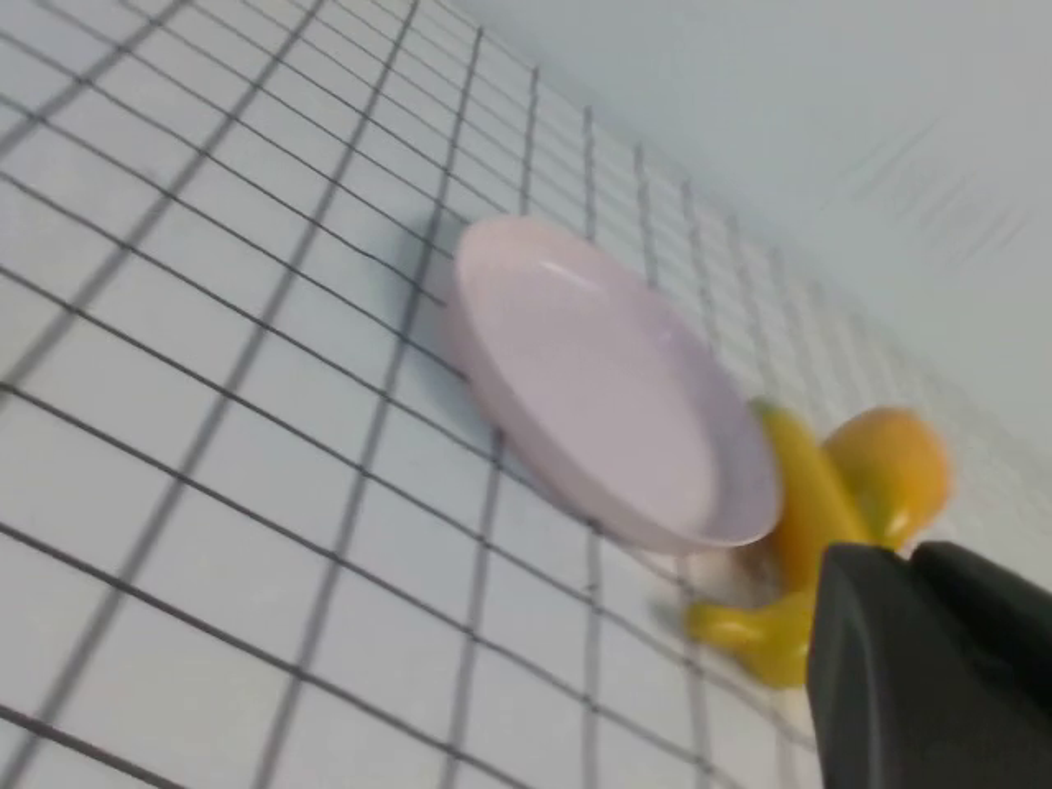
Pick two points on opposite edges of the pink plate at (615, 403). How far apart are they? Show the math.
Actual size ≈ 17.4 cm
Edge pixels: (459, 246), (753, 540)
Apparent size = √((753 − 459)² + (540 − 246)²) = 416 px
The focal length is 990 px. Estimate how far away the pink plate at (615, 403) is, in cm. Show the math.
Depth = focal length × actual size / apparent size = 990 × 17.4 / 416 = 41.4 cm
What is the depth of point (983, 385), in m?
0.87
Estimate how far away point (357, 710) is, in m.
0.25
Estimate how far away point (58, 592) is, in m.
0.22
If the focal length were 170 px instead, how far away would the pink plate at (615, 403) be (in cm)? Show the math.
Depth = focal length × actual size / apparent size = 170 × 17.4 / 416 = 7.1 cm
